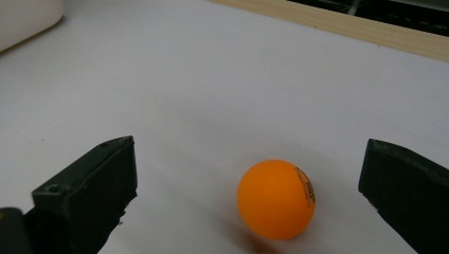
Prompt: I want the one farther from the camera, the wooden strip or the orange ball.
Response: Of the wooden strip and the orange ball, the more distant from the viewpoint is the wooden strip.

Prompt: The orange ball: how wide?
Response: The physical width of the orange ball comes out to 0.039 meters.

